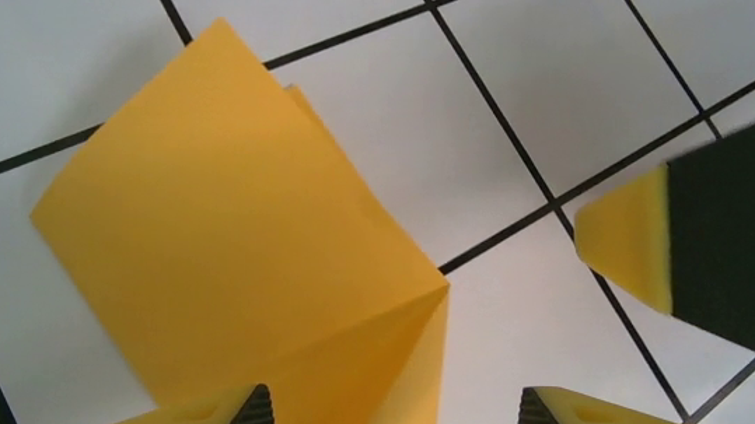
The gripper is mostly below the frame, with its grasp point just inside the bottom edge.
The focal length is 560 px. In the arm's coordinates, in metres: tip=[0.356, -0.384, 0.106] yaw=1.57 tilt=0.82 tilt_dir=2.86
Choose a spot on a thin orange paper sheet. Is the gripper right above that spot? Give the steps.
Thin orange paper sheet: pixel (212, 221)
Going straight down, the gripper lands at: (313, 403)
Error right in the image ≈ -0.036 m
Error up in the image ≈ 0.055 m
Image right, in the arm's axes = (cos(yaw), sin(yaw)) = (cos(1.57), sin(1.57)) = (0.001, 1.000)
Image up, in the arm's axes = (-sin(yaw), cos(yaw)) = (-1.000, 0.001)
Move = error right · image right + error up · image up = -0.036 · (0.001, 1.000) + 0.055 · (-1.000, 0.001) = (-0.055, -0.036) m
Target = tip + move = (0.356, -0.384) + (-0.055, -0.036) = (0.301, -0.420) m
Distance to move = √((-0.055)² + (-0.036)²) = 0.066 m
Lined up (within 0.02 m)? 0.066 ≥ 0.02, so no
